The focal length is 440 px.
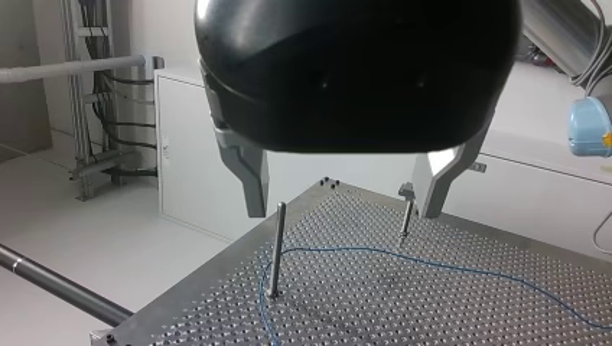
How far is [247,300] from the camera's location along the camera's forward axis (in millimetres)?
650

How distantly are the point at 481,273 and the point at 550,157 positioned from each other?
74.9 centimetres

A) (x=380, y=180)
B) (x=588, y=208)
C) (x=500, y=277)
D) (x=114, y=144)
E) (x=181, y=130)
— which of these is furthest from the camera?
(x=114, y=144)

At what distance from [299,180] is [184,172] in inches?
23.15

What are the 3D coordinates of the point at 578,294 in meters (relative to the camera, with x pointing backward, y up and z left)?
(-0.768, -0.189, -0.466)

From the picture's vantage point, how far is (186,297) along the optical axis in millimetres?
637

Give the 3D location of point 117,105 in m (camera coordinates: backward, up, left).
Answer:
(-2.229, 0.410, 0.979)

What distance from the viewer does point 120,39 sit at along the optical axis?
7.148 feet

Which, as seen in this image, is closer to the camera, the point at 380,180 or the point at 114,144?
the point at 380,180

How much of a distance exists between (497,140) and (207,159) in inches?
45.01

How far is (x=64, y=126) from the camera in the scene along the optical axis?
101.68 inches

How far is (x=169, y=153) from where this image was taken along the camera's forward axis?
6.449 feet

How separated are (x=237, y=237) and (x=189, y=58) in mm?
859

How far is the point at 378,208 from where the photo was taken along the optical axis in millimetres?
987

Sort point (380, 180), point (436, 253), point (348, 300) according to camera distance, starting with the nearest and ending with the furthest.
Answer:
point (348, 300), point (436, 253), point (380, 180)

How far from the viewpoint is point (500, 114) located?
5.027 feet

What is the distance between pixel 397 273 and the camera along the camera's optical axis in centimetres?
76.1

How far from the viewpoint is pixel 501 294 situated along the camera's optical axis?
2.430 feet

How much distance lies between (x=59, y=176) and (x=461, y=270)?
2.29m

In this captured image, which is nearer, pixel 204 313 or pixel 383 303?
pixel 204 313

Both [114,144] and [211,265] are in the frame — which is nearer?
[211,265]

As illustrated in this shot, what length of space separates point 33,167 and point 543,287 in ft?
8.46

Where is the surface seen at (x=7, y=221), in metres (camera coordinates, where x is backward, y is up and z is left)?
(-1.940, -0.153, 1.339)
